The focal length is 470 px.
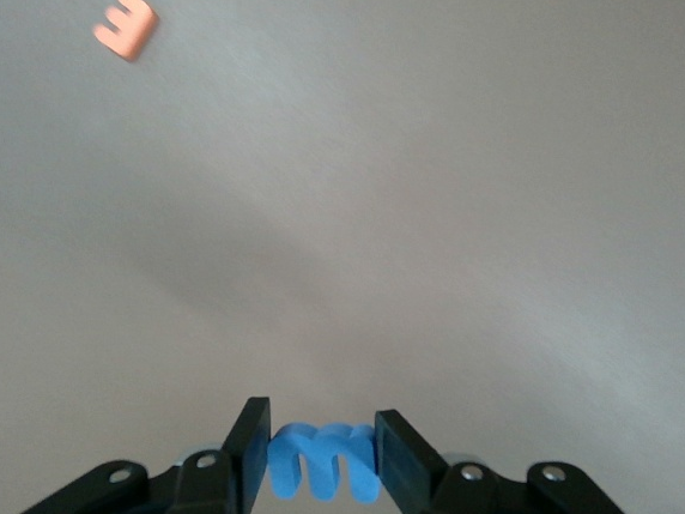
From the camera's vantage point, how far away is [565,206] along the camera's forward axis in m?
0.260

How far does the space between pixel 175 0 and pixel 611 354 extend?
321mm

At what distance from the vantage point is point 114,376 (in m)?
0.280

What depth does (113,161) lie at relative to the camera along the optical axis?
270 millimetres

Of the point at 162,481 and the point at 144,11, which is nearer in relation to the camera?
the point at 162,481

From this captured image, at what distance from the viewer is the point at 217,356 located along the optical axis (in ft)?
0.905

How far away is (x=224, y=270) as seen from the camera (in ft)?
0.892

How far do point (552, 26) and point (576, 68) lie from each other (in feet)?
0.087

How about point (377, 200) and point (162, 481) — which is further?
point (377, 200)

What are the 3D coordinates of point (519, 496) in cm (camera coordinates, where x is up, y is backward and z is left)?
(-5.4, -10.1, -3.9)

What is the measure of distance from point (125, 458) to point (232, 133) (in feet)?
0.676

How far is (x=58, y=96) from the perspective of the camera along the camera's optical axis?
10.58 inches

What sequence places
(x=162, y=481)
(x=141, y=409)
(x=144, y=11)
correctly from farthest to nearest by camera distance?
(x=141, y=409)
(x=144, y=11)
(x=162, y=481)

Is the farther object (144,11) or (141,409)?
(141,409)

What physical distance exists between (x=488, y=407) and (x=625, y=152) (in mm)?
166

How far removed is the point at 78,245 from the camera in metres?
0.275

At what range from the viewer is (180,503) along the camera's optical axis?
0.324ft

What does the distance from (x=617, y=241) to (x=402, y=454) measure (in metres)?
0.206

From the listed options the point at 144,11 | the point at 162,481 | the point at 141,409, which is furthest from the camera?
the point at 141,409

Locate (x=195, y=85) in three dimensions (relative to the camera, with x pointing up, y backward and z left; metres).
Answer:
(0.097, -0.265, 0.083)

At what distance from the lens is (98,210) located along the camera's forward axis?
273mm

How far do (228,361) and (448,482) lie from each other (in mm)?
194

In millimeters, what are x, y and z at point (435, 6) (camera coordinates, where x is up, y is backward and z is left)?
(138, -255, -51)
